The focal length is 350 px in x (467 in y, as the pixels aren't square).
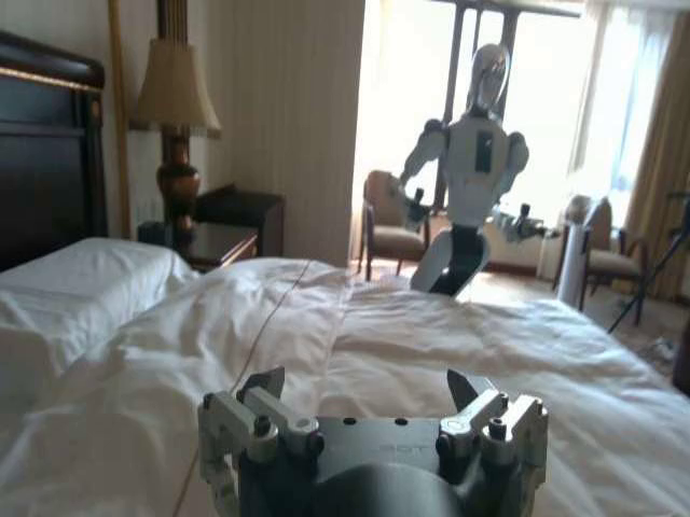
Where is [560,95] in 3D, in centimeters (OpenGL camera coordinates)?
(252.8, 151.3, -418.9)

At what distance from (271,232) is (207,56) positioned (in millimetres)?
1074

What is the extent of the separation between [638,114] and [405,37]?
2805 millimetres

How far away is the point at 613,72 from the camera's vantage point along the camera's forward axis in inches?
159.17

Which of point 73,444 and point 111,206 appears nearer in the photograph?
point 73,444

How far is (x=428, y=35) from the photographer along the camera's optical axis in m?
4.101

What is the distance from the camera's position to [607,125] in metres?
4.128

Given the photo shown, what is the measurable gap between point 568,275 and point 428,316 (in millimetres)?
2488

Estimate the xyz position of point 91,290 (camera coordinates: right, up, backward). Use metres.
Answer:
(-0.737, -0.059, -0.989)

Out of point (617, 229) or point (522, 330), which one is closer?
point (522, 330)

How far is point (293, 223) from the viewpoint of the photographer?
3327mm

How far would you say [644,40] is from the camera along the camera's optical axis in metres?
3.970

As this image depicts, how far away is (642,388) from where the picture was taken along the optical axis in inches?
38.87

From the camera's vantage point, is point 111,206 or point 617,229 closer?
point 111,206

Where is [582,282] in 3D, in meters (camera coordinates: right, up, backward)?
(2.236, -0.144, -3.345)

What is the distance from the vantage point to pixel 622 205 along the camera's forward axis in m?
4.206

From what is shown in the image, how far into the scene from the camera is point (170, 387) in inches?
25.72

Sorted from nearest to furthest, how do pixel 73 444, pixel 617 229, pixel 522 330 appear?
pixel 73 444 → pixel 522 330 → pixel 617 229

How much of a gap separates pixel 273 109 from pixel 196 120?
155.6 cm

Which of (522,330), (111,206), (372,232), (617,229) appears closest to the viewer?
(522,330)

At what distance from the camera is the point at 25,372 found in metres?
0.732

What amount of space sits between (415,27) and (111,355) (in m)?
4.219

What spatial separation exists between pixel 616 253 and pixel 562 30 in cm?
203.9
